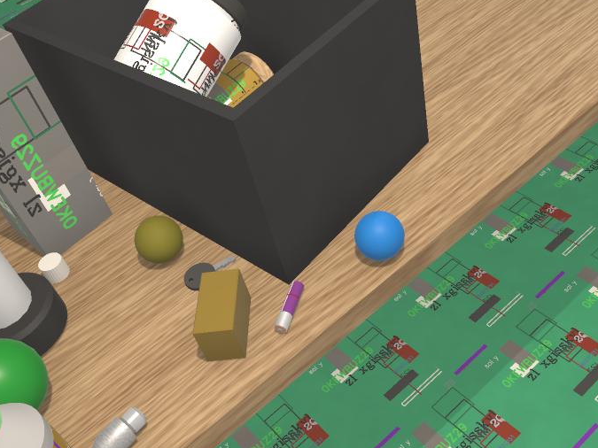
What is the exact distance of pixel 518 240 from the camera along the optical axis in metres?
1.418

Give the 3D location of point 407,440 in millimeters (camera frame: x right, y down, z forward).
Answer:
(181, 360, 1174)

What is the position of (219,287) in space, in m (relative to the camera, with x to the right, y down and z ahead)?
(-0.061, 0.048, 0.535)

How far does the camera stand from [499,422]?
1164mm

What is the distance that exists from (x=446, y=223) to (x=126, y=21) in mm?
378

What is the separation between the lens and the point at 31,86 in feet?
1.860

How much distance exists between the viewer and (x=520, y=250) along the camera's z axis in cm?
140.0

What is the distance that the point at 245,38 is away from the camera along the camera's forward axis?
0.731 metres

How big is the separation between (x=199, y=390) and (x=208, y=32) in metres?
0.291

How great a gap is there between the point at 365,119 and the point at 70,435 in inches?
12.98

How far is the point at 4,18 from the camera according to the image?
8.653ft

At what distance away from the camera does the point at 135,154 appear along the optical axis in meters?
0.615

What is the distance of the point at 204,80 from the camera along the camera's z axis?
60.1 cm

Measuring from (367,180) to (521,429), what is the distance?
726 mm

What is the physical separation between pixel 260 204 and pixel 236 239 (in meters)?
0.082

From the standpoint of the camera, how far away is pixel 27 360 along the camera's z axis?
50.8 cm

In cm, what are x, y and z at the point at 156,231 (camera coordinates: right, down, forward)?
(-12.0, 0.6, 59.2)
